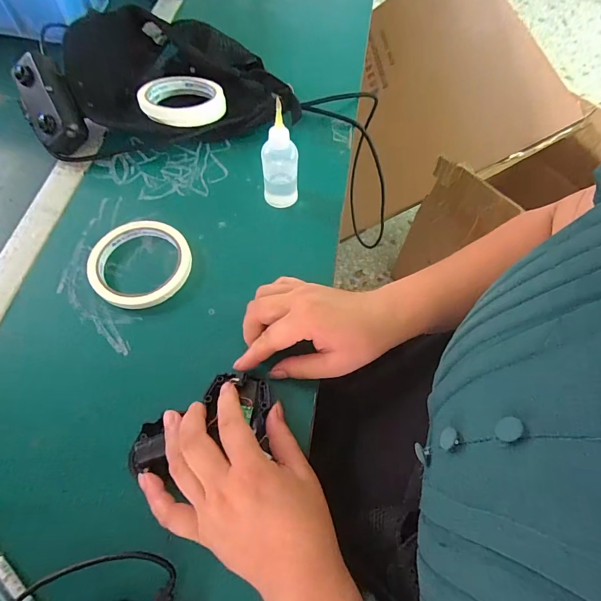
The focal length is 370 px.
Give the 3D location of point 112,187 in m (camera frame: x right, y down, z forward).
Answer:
(-0.210, -0.126, 0.419)

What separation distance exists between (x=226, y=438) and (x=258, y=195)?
27.3 cm

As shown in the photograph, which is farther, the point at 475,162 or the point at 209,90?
the point at 475,162

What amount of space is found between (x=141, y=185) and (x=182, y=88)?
0.489 feet

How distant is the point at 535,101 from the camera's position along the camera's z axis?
1084mm

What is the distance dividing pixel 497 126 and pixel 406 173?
0.294 metres

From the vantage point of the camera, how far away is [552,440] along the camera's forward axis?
15.5 centimetres

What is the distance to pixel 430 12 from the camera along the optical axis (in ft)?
3.919

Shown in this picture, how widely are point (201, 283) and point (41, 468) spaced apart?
201 millimetres

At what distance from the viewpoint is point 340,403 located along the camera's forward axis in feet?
1.206

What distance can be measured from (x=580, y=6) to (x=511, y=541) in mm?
2683

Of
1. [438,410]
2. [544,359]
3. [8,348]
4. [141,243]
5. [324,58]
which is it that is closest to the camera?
[544,359]

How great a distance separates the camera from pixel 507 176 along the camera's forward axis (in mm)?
870

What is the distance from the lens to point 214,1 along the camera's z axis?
0.637 meters

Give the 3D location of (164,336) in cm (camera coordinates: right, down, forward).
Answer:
(-12.9, 3.5, 35.2)

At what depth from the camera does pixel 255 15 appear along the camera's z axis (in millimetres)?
663

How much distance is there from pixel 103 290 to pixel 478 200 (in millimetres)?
713

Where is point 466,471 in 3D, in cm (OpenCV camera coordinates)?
(8.2, 8.5, 17.6)

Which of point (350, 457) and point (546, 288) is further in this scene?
point (350, 457)

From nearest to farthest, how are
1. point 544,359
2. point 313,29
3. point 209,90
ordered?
point 544,359 → point 209,90 → point 313,29

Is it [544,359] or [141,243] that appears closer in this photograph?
[544,359]

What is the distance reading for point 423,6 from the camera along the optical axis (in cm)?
122.1

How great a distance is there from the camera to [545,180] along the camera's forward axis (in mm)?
854
